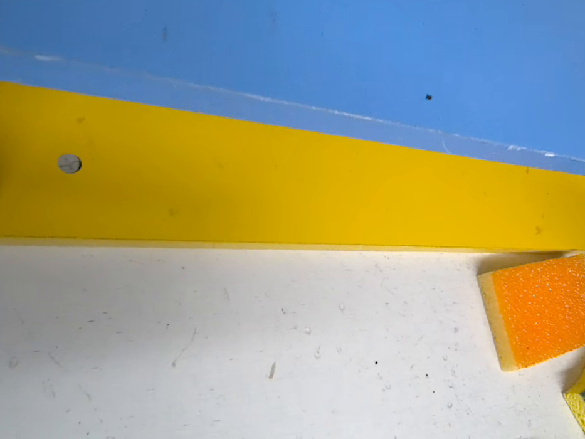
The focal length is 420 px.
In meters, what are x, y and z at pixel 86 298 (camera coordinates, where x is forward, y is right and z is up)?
(0.225, -0.097, -0.037)

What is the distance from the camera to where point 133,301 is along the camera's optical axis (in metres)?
0.231

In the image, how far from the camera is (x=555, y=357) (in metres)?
0.289

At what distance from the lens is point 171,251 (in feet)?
0.803

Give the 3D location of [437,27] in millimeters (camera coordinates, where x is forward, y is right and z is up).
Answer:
(160, 58, 70)

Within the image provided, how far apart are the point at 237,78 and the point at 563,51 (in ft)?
0.553

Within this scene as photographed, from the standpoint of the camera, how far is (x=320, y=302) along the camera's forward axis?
10.38 inches

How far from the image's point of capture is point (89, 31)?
111 millimetres

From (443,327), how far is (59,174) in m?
0.246

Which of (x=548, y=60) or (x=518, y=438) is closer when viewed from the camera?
(x=548, y=60)

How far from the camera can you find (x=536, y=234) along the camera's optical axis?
334mm

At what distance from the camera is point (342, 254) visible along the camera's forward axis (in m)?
0.279

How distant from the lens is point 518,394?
0.292 metres

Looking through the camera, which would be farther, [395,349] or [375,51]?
[395,349]

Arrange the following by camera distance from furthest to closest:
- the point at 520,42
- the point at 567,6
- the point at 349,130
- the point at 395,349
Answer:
the point at 395,349
the point at 567,6
the point at 520,42
the point at 349,130

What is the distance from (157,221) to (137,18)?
133mm

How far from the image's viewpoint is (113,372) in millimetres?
218

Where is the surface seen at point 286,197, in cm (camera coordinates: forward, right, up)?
(26.6, -0.1, 1.3)

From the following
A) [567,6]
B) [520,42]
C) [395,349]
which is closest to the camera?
[520,42]

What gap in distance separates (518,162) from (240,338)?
0.167 m

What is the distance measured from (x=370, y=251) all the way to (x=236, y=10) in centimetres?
19.0

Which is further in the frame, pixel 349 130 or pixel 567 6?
pixel 567 6

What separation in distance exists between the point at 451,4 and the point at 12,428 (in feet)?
0.817
